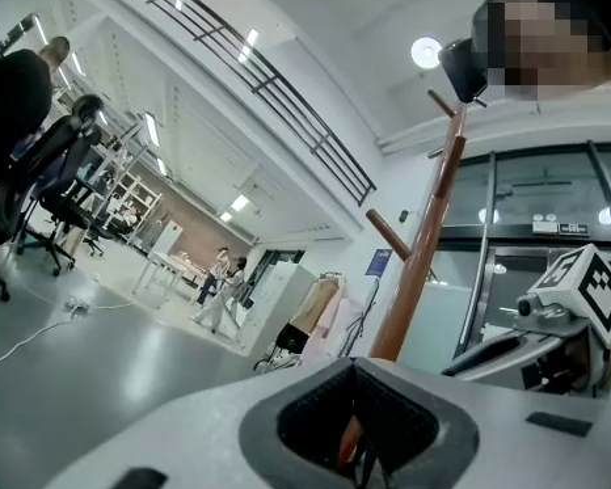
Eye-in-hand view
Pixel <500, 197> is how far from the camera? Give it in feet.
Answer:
6.9 feet
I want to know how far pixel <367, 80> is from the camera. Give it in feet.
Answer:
11.4 feet
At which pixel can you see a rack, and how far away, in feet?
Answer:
<418, 262>, 0.7 feet
